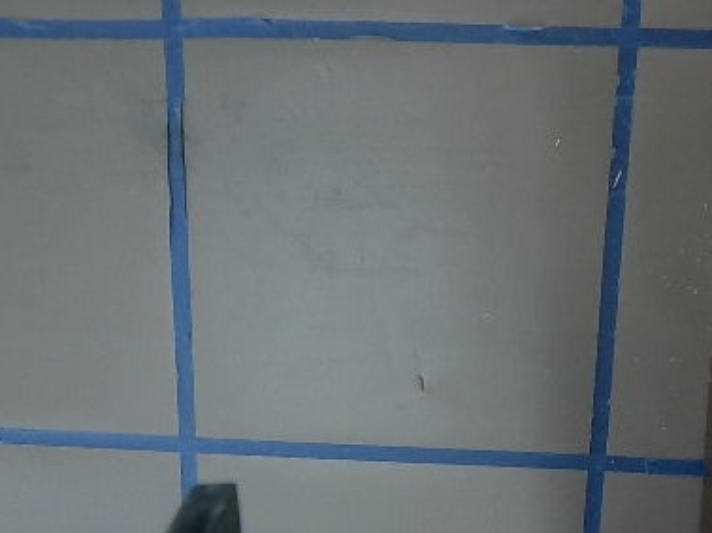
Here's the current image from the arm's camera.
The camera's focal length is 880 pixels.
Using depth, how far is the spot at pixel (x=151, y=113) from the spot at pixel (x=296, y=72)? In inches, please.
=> 3.3
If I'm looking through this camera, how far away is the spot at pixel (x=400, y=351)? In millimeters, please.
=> 497
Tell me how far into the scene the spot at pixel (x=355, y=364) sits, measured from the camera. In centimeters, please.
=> 50.3
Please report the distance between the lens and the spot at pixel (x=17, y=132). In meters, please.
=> 0.502
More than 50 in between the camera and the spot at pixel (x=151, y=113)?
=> No
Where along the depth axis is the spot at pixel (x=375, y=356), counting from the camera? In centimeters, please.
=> 50.0
